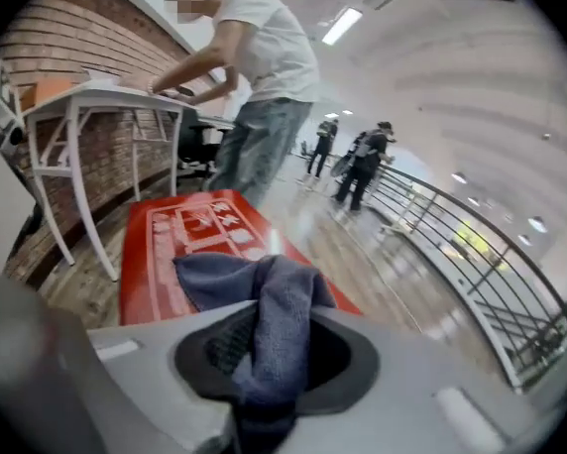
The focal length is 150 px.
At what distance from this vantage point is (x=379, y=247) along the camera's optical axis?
1598 millimetres

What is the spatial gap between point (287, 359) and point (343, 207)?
2632 mm

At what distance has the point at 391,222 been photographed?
8.463ft

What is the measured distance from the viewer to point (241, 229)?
188mm

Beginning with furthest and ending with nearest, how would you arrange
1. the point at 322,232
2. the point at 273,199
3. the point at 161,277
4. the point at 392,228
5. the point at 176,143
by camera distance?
the point at 392,228
the point at 273,199
the point at 322,232
the point at 176,143
the point at 161,277

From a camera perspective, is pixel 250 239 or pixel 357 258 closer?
pixel 250 239

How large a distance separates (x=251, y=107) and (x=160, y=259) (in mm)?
647

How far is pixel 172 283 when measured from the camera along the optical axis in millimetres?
106

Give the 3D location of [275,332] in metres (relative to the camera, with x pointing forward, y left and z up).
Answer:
(0.080, 0.005, -0.065)

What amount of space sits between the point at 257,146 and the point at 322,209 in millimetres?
1636

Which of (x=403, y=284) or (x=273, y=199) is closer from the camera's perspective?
(x=403, y=284)

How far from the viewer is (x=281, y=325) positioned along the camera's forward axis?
8.2 cm

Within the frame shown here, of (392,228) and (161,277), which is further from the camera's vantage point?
(392,228)

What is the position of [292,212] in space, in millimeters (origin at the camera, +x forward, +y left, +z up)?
(1664, -105, 161)

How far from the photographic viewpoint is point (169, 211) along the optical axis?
0.180 m

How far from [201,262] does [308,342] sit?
0.108 metres

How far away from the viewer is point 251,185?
668 millimetres

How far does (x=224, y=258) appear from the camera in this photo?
127 millimetres

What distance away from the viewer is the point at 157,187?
121.9 centimetres

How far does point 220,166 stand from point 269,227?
69.2cm

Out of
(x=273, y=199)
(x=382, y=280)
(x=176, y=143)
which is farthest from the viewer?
(x=273, y=199)

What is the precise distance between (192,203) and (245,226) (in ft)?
0.323

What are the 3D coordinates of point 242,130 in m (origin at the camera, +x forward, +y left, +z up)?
(0.614, 0.190, 0.452)
